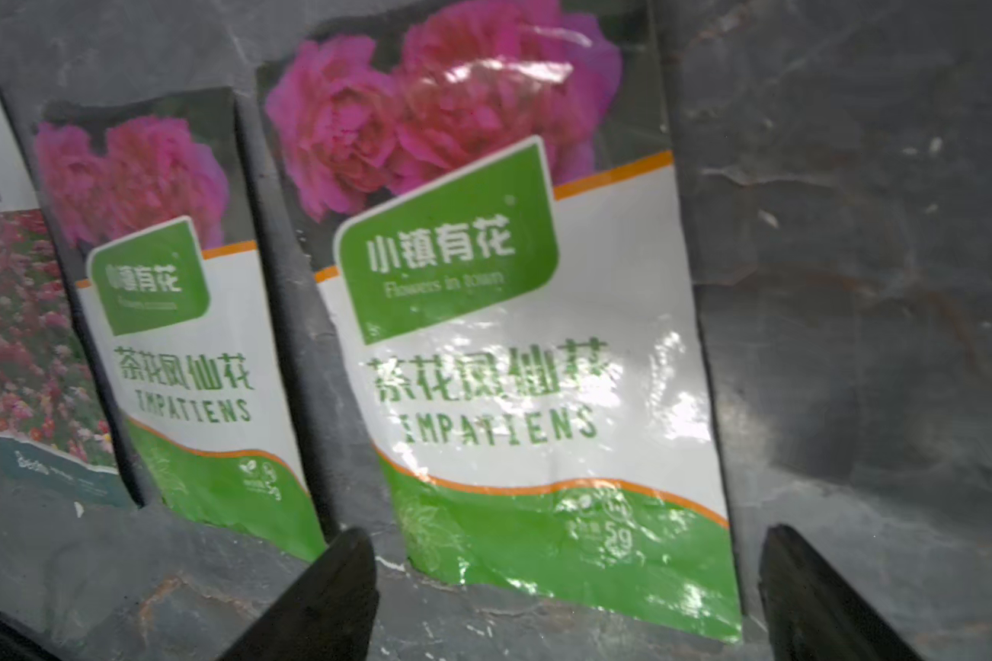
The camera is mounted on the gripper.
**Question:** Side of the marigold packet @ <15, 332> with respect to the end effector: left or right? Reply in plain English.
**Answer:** The marigold packet @ <15, 332> is positioned to the gripper's left.

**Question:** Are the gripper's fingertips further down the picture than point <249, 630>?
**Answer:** No.

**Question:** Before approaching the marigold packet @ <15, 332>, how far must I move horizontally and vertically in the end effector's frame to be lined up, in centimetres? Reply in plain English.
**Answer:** In the end effector's frame, pointing the fingers straight at the marigold packet @ <15, 332> calls for a shift of 24.6 centimetres to the left and 3.9 centimetres down.

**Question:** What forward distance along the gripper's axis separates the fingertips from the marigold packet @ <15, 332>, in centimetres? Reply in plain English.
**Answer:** The along-axis distance from the fingertips to the marigold packet @ <15, 332> works out to 12.3 centimetres.

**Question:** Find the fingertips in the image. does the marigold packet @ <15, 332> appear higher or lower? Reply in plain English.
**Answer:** In the image, the marigold packet @ <15, 332> appears higher than the fingertips.

